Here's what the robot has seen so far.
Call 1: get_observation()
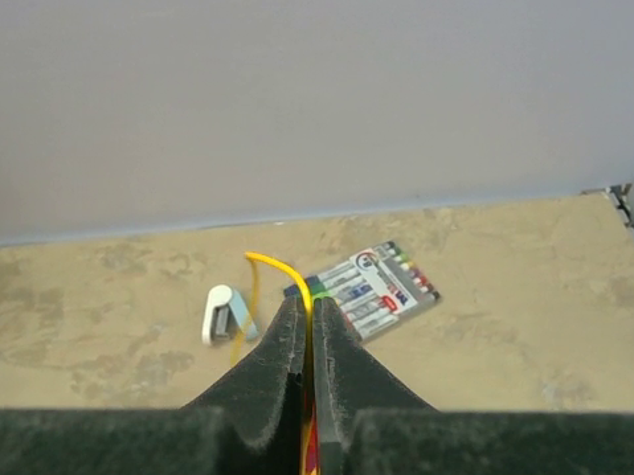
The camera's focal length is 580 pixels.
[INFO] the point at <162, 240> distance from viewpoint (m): 0.706
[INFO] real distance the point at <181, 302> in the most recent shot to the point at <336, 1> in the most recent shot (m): 0.352
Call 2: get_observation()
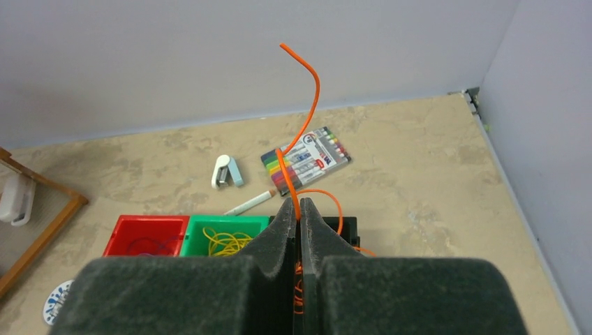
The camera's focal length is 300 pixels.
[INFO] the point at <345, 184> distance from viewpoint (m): 0.524
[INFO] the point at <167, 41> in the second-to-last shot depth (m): 0.536
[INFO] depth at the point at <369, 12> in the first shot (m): 0.528
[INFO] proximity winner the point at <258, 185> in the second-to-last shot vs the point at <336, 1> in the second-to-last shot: point at <336, 1> in the second-to-last shot
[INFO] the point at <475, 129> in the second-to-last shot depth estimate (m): 0.638
